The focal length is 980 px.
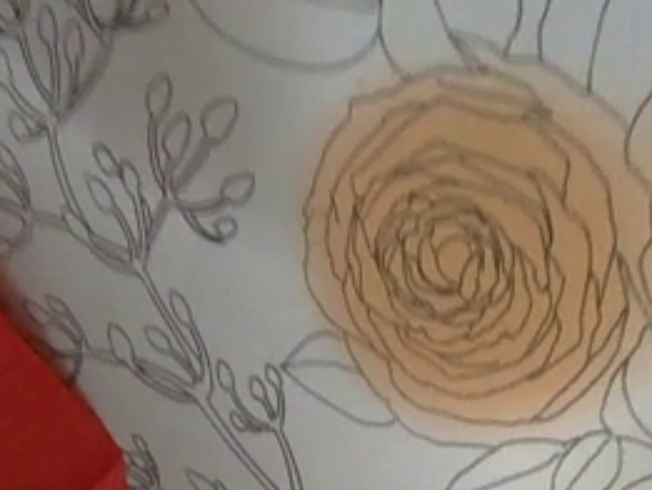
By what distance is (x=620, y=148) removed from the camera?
3.67 inches

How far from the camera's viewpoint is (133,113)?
12.5 centimetres

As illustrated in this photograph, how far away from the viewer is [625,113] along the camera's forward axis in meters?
0.09

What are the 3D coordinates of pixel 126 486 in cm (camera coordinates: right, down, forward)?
(-3.0, 3.6, 14.2)

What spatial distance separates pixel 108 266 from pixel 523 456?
62 millimetres

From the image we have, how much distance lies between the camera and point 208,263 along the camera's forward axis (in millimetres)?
124

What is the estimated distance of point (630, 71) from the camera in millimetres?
92

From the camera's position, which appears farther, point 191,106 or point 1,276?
point 1,276

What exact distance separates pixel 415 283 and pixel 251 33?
34 mm

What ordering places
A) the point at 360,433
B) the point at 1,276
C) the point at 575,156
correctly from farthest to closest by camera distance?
the point at 1,276
the point at 360,433
the point at 575,156

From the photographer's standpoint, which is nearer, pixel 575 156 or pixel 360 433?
pixel 575 156

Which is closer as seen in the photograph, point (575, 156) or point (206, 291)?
point (575, 156)

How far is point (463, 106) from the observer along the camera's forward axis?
0.10 meters

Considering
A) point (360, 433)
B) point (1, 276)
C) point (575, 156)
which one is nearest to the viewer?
point (575, 156)

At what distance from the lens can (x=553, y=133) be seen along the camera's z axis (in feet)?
0.32

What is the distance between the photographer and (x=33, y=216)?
14.0 cm

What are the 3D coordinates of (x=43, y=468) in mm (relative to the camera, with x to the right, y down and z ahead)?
(-43, 34, 142)

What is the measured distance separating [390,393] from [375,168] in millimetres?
26

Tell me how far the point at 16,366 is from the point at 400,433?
0.206ft

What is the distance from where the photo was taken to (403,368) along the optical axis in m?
0.11

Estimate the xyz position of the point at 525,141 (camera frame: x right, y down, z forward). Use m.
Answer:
(0.019, -0.010, 0.098)
